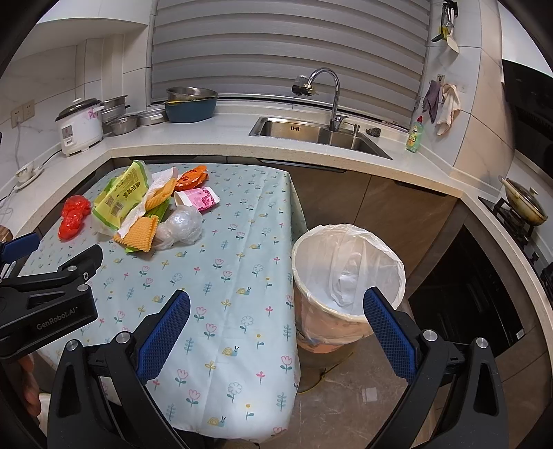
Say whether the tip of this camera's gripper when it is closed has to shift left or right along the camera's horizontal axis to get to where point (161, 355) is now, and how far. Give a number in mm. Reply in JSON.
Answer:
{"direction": "left", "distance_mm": 52}

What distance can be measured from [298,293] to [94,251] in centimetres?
31.4

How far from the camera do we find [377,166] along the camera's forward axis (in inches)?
25.86

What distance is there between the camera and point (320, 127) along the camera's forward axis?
40.30 inches

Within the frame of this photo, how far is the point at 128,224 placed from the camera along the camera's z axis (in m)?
0.350

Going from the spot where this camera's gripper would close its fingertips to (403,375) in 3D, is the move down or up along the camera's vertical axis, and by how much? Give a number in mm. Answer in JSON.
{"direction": "down", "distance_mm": 20}

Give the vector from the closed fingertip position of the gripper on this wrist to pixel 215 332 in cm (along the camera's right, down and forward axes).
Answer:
(-8.5, 9.7, 12.7)

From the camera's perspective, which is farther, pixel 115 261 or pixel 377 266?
pixel 377 266

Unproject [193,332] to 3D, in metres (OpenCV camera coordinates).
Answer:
(-0.114, 0.135, 0.250)

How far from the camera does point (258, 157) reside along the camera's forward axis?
654mm

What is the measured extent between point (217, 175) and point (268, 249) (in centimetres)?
32.8

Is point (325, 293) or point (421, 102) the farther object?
point (421, 102)

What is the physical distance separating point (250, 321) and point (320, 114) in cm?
113.0

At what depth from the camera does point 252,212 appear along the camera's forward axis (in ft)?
1.528

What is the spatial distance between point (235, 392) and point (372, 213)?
786mm

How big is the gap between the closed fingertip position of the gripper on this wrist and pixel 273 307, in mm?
182

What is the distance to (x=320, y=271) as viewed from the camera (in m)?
0.556

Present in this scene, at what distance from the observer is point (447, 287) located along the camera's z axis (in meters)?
0.761

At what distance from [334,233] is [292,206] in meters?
0.260

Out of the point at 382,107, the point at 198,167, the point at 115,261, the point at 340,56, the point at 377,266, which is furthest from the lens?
the point at 382,107

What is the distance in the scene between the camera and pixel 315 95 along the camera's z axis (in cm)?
102.5

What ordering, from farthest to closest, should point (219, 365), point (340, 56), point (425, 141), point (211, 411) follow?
point (425, 141) → point (340, 56) → point (219, 365) → point (211, 411)

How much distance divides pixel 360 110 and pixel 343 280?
3.409ft

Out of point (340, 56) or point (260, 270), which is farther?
point (340, 56)

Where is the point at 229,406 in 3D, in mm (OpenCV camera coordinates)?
(-56, 201, 182)

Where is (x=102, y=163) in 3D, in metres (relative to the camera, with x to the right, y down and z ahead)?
(-0.663, -0.261, 0.574)

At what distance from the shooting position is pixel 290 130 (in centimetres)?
104.1
